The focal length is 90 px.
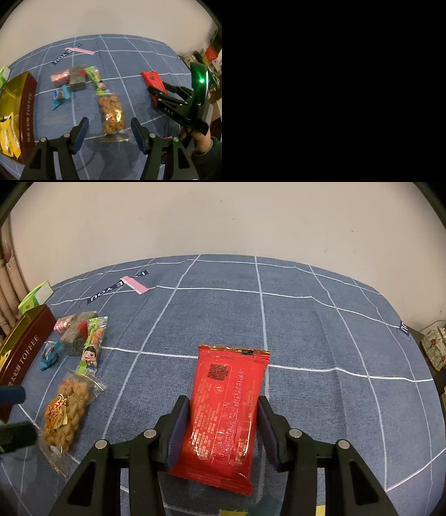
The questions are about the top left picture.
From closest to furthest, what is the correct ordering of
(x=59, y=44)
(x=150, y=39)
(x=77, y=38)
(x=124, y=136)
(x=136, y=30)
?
(x=124, y=136) < (x=59, y=44) < (x=77, y=38) < (x=136, y=30) < (x=150, y=39)

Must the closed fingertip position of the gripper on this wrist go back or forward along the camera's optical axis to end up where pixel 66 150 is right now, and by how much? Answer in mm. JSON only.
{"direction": "back", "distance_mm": 82}

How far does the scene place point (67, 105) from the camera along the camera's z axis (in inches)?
6.57

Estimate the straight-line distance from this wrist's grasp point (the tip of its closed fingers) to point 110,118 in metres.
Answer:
0.01

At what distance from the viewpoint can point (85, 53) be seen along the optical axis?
25.3cm

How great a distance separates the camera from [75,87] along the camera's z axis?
0.18 meters

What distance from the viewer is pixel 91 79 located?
0.19m

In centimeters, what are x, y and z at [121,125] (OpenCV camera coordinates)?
(2.0, 5.2, 14.1)

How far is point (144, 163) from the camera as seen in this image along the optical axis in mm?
121

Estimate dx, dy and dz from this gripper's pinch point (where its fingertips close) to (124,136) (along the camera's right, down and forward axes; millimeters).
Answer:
(28, 43, 15)

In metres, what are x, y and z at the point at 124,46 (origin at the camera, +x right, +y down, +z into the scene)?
(0.062, -0.197, 0.298)

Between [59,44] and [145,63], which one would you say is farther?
[59,44]

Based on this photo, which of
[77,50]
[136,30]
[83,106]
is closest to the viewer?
[83,106]

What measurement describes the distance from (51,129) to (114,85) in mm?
178

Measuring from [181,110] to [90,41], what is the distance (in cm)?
37.8

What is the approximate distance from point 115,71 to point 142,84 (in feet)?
0.26

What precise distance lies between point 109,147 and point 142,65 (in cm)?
25.3

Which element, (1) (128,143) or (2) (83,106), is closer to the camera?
(1) (128,143)

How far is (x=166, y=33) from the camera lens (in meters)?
0.36

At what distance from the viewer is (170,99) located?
13.6 centimetres

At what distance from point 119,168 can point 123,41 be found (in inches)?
16.99

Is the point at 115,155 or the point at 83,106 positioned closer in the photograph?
the point at 115,155

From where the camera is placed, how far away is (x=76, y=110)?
165 millimetres

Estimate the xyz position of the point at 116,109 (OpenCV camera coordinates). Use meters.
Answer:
(0.011, 0.025, 0.150)

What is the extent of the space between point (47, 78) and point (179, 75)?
488 millimetres

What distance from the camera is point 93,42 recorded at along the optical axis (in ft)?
0.97

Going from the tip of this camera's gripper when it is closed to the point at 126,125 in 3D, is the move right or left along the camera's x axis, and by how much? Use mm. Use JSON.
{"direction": "right", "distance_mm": 35}
